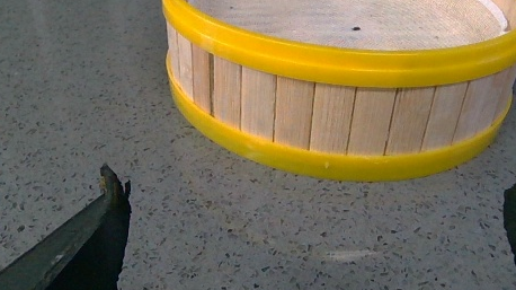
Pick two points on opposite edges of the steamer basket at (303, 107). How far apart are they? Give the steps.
Actual size ≈ 17.7 cm
Opposite edges: (168, 41), (515, 76)
Apparent size = √((515 − 168)² + (76 − 41)²) = 349 px
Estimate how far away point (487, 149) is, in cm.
24.4
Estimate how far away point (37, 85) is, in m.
0.28
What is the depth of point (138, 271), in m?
0.17
